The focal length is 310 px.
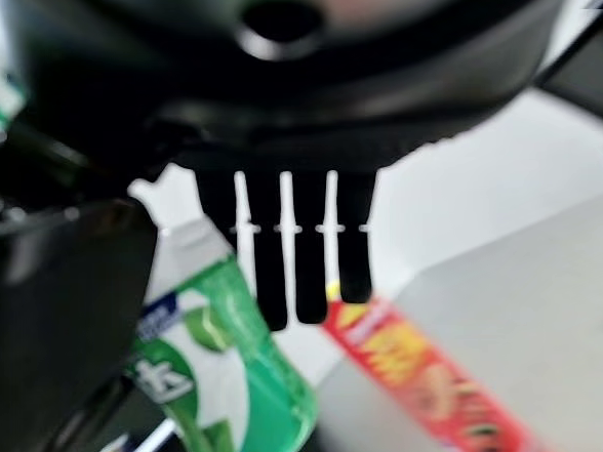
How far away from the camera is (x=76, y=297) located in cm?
5.4

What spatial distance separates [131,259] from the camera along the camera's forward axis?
0.062m

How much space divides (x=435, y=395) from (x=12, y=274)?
28.4cm

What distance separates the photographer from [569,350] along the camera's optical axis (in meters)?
0.312

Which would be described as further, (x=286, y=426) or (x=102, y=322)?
(x=286, y=426)

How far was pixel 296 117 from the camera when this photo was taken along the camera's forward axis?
5.5 cm

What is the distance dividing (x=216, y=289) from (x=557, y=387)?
1.190 ft

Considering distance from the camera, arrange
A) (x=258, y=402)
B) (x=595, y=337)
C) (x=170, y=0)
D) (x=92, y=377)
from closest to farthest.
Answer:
(x=170, y=0) < (x=92, y=377) < (x=258, y=402) < (x=595, y=337)

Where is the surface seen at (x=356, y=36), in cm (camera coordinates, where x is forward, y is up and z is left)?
(4.7, 2.8, -0.8)

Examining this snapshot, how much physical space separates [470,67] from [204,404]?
0.316ft

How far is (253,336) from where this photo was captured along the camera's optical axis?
0.282ft

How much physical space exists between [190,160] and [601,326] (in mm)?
412

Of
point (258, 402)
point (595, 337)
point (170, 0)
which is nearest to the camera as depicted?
point (170, 0)

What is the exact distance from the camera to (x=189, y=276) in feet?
0.258

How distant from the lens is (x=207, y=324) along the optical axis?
80mm

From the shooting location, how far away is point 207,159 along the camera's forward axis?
0.235 ft

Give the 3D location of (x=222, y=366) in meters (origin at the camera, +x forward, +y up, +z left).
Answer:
(0.082, -0.038, 0.021)

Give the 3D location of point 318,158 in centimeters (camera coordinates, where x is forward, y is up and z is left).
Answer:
(7.4, 1.6, -0.4)

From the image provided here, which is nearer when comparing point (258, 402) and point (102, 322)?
point (102, 322)

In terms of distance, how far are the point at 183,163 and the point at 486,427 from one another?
11.65 inches

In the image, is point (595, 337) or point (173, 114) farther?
point (595, 337)

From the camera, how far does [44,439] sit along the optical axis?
58mm

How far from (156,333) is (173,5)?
0.227 ft
